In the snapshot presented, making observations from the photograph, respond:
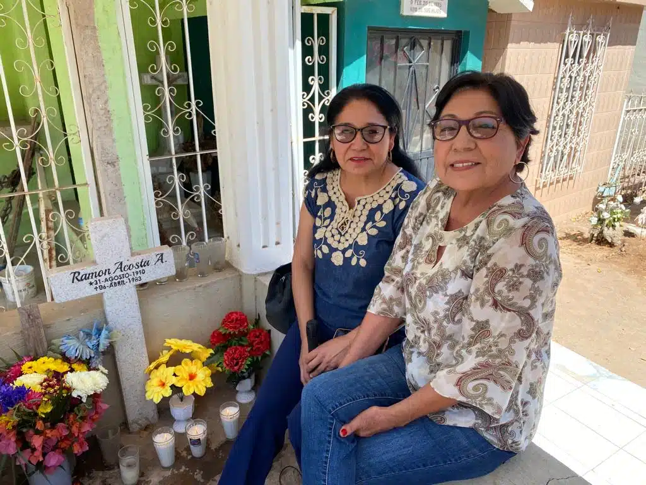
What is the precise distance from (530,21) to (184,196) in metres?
3.56

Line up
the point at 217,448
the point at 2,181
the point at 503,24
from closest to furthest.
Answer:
the point at 217,448, the point at 2,181, the point at 503,24

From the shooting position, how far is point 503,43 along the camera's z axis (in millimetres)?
4320

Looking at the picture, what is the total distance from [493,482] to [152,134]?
2.95m

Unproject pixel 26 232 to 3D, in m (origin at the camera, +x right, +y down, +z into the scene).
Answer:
(-2.17, -0.07, 3.52)

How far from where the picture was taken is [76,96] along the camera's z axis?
234 cm

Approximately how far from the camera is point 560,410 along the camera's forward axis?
2.65 metres

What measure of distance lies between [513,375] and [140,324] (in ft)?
5.68

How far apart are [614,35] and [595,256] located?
2.60 meters

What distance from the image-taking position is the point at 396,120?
1768mm

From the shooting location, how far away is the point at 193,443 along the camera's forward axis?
7.23 feet

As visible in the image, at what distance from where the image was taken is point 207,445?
233 cm

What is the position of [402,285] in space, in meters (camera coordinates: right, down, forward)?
(0.25, 0.14, 1.54)

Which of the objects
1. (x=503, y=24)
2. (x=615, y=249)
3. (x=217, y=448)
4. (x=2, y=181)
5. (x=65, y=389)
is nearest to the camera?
(x=65, y=389)

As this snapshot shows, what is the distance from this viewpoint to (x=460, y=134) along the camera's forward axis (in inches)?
49.3

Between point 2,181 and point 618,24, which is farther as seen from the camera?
point 618,24

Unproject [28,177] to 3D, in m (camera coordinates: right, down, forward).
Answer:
(-1.94, -0.43, 3.18)

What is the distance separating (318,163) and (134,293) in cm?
104

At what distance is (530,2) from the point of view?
392 cm

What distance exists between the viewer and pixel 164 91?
2418 mm

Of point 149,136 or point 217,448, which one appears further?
point 149,136

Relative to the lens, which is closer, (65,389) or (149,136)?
(65,389)

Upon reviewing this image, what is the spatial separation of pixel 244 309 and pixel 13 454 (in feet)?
4.08
